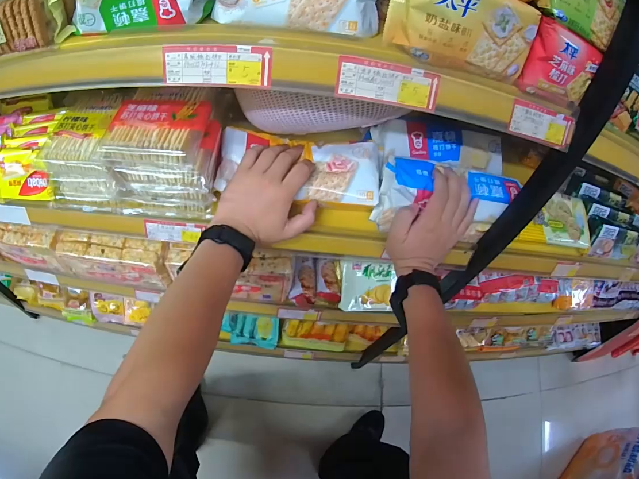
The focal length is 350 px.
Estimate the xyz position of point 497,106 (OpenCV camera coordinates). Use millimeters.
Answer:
(187, -128, 307)

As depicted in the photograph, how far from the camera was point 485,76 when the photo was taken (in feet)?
0.945

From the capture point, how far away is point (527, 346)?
1060 millimetres

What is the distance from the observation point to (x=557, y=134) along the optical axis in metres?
0.318

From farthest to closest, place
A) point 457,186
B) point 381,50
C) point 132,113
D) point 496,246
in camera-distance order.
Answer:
1. point 496,246
2. point 457,186
3. point 132,113
4. point 381,50

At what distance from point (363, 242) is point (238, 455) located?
0.790 metres

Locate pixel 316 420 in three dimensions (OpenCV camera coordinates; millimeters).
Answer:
(16, 573, 1022)

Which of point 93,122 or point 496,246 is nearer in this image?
point 93,122

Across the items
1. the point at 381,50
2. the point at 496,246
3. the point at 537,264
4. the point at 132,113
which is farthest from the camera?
the point at 537,264

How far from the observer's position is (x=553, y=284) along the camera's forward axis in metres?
0.777

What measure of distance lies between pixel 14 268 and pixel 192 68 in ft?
2.537

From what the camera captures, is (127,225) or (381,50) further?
(127,225)

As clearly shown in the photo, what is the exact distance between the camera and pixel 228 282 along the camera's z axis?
14.70 inches

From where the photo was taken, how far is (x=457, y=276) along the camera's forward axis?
1.903ft

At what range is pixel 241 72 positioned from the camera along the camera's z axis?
0.891ft

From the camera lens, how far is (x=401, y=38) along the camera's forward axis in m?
0.276

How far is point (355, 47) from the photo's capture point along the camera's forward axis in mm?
280

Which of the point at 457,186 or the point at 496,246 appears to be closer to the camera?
the point at 457,186

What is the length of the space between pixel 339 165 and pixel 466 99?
0.713ft

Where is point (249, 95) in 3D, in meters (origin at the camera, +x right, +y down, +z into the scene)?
(-0.088, -0.197, 0.446)

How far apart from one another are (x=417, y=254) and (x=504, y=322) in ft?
1.746

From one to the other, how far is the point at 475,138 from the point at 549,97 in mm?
255

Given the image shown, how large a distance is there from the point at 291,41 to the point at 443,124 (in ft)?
1.139
